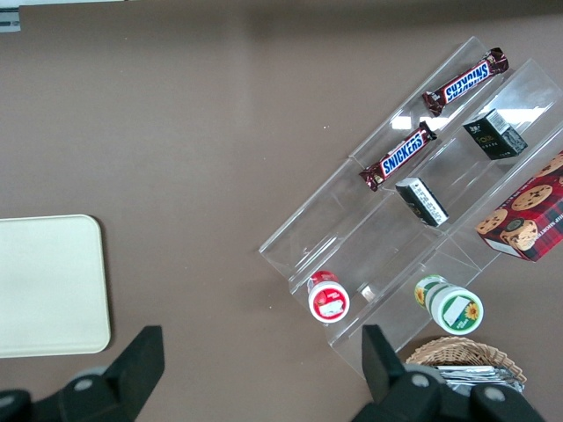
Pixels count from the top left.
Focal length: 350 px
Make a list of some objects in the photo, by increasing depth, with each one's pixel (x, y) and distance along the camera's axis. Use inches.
1. white green round container: [456, 309], 14.9 in
2. white red round container: [328, 301], 16.3 in
3. chocolate bar: [418, 197], 17.9 in
4. small black box: [491, 132], 18.7 in
5. chocolate bar: [374, 175], 21.3 in
6. clear acrylic organizer: [378, 251], 24.5 in

